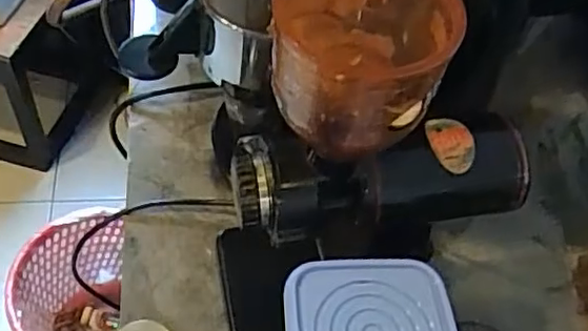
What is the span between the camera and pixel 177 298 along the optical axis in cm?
61.5

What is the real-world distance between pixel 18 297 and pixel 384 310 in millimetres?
1051

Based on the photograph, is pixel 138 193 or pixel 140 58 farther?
pixel 138 193

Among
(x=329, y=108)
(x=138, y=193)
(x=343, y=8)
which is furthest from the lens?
(x=138, y=193)

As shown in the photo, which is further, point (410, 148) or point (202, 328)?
point (202, 328)

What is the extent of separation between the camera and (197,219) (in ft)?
2.182

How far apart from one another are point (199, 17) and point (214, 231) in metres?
0.221

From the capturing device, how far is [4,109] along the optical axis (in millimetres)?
1772

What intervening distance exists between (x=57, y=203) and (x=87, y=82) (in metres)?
0.407

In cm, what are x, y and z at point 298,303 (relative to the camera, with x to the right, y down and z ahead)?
(0.2, 8.8, 42.7)

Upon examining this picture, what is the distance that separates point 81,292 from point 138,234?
902mm

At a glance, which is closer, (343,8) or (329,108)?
(329,108)

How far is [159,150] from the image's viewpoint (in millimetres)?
714

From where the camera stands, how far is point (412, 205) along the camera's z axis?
49.1 cm

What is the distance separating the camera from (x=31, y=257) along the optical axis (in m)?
1.252

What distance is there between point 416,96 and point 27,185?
157.3cm

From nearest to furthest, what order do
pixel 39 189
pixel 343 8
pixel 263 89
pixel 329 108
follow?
pixel 329 108, pixel 343 8, pixel 263 89, pixel 39 189

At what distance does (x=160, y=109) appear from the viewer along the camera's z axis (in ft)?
2.449

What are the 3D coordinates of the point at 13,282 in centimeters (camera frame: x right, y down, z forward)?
(-53.3, 22.1, 123.5)

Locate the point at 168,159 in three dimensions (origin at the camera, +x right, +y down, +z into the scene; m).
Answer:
(-0.137, -0.007, 0.712)

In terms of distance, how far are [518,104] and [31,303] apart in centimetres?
102.3

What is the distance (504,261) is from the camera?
664 millimetres

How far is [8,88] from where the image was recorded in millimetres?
1765
